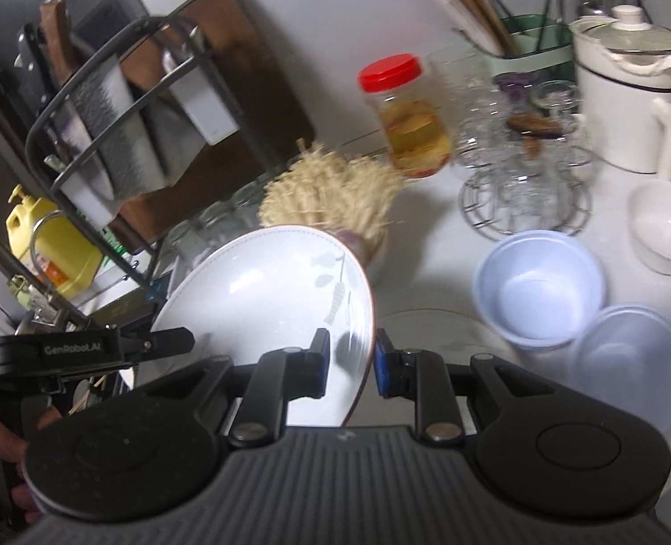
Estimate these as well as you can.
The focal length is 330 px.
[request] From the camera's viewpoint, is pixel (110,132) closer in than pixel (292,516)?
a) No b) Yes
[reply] a) No
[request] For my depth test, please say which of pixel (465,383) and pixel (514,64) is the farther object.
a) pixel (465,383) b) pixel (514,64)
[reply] b) pixel (514,64)
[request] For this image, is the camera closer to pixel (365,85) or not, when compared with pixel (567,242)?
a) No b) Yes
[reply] a) No
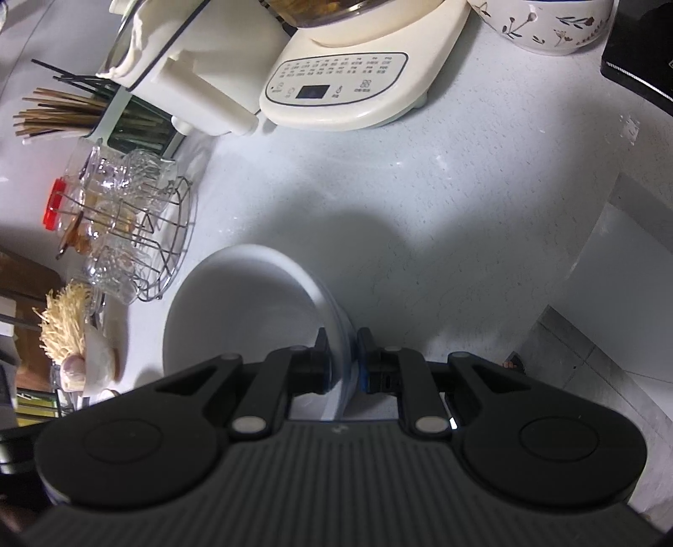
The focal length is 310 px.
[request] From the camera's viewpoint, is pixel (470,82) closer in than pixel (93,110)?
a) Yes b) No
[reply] a) Yes
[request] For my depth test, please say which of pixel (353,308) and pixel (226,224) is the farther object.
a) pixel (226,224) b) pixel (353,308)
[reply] a) pixel (226,224)
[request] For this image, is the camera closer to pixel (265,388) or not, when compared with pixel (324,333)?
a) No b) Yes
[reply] b) Yes
